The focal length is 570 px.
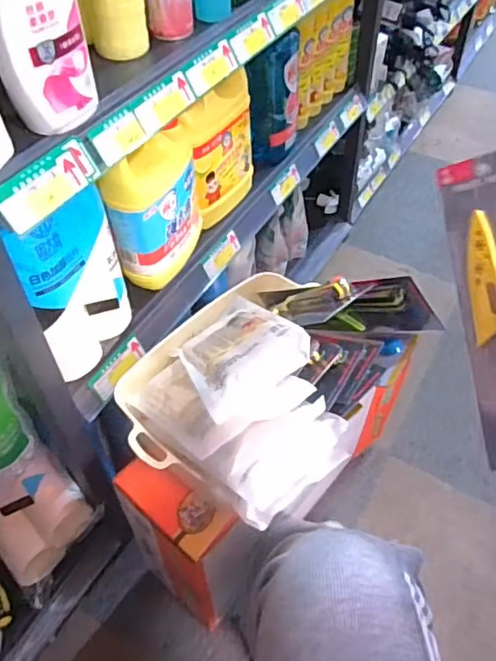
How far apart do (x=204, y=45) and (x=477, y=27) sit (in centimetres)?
195.6

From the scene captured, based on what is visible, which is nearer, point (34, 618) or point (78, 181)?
point (78, 181)

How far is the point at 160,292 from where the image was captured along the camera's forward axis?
775 mm

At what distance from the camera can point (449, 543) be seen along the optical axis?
3.253 ft

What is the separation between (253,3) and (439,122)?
4.180 ft

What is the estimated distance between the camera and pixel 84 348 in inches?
26.33

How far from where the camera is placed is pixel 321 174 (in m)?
1.41

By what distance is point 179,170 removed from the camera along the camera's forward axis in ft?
2.31

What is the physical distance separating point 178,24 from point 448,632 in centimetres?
98.9

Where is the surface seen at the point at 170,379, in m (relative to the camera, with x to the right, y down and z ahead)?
(-0.091, 0.056, 0.669)

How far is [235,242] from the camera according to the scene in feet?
2.87

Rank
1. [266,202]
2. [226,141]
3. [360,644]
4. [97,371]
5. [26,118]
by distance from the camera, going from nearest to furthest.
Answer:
[360,644] < [26,118] < [97,371] < [226,141] < [266,202]

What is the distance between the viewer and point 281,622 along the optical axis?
0.48 meters

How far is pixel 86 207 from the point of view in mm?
602

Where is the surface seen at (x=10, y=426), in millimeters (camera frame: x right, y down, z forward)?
(-294, 118, 714)

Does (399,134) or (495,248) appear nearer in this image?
(495,248)

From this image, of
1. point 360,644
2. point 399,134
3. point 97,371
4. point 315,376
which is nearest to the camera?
point 360,644

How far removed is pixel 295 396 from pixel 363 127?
0.90 metres

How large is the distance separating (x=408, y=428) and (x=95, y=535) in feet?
2.04

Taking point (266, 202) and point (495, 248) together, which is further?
point (266, 202)

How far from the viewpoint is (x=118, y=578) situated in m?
0.94

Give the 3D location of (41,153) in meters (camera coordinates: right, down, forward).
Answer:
(-0.178, -0.154, 0.486)

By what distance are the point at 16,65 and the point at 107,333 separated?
331mm
